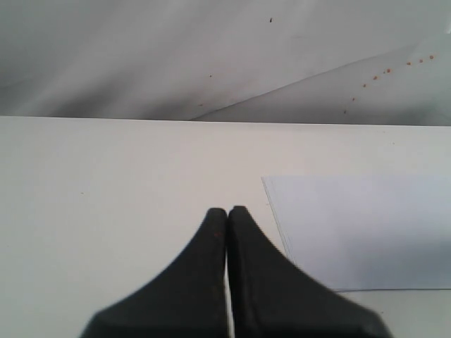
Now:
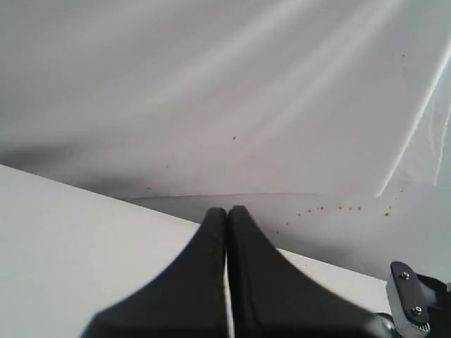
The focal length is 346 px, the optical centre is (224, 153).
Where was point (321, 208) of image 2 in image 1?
[388, 70]
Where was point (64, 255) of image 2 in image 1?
[141, 174]
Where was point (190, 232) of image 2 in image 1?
[253, 131]
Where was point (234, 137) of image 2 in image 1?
[270, 20]
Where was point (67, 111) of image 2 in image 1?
[98, 50]
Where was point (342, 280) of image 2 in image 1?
[429, 136]
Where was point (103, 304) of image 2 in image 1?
[189, 203]
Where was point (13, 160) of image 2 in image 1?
[70, 115]
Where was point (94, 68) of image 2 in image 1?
out of view
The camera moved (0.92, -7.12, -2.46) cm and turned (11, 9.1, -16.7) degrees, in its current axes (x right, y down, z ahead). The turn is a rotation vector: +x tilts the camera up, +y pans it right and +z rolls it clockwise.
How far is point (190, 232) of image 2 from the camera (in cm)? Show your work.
In image 1: (253, 131)
Lens distortion: small
With the camera's turn undone = (253, 131) rotated by (-11, -9.1, 16.7) degrees = (194, 198)
Disparity in y = 198 - 232 = -34 px
Pixels from centre = 198 - 153 = 45 px
Depth = (focal length * move down - pixels from centre * move ahead) / disparity = (346 * (-7.12) - 45 * (-2.46)) / (-34) = (-2463.52 - (-110.7)) / (-34) = -2352.82 / (-34) = 69.2 cm
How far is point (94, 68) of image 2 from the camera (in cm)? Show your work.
In image 1: out of view, so can't triangulate
Estimated depth: about 69.4 cm
